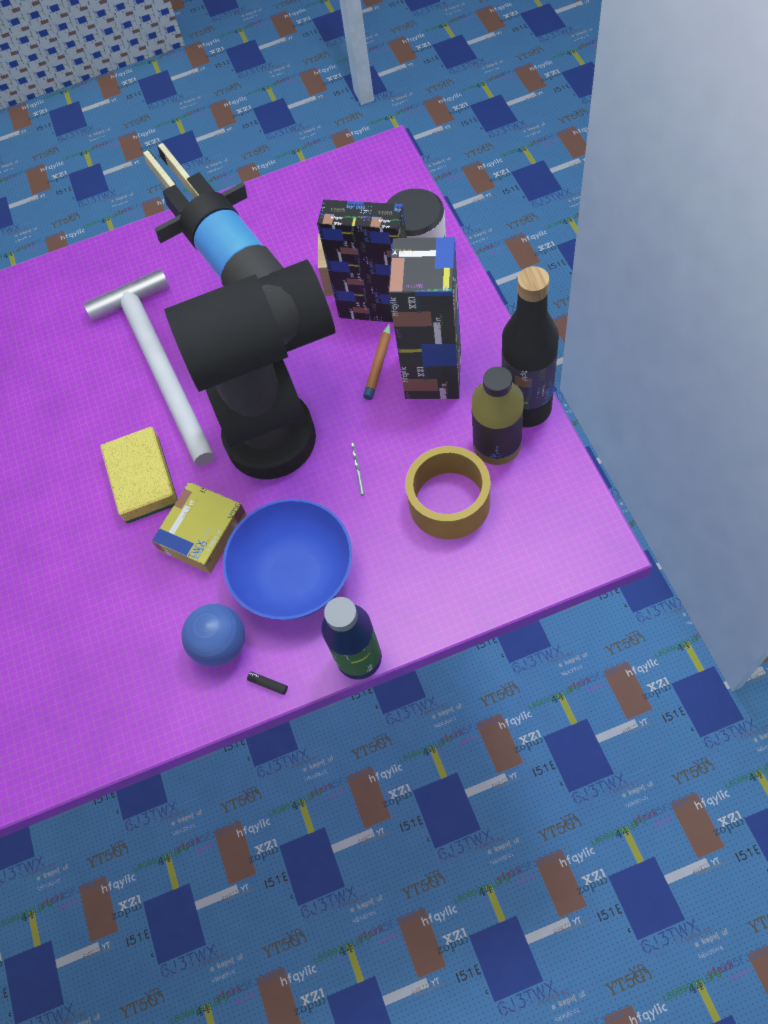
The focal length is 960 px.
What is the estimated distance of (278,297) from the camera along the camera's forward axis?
0.952 metres

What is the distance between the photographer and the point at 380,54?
274.3 cm

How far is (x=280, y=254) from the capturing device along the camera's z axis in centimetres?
128.5

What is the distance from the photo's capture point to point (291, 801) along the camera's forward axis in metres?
1.851

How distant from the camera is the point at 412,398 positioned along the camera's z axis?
3.811 feet

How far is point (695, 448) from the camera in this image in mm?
1591

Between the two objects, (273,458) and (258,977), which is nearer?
(273,458)

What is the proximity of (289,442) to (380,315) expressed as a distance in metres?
0.218

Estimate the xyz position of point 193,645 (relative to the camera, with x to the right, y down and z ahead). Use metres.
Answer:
(-0.196, 0.138, 0.991)

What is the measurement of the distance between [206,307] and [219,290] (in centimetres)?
2.5

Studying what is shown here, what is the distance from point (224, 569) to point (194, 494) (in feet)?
0.382

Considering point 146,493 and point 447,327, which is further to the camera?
point 146,493

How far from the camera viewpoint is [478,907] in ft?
5.690

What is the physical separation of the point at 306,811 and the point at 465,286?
3.561 feet

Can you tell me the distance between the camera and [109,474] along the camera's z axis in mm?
1128

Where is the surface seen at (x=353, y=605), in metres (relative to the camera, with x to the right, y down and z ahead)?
(-0.029, 0.088, 0.904)

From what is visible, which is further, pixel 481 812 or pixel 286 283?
pixel 481 812

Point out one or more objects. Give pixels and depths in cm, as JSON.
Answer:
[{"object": "box", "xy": [360, 255], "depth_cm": 111.0}, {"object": "bottle", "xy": [532, 346], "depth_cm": 99.5}]
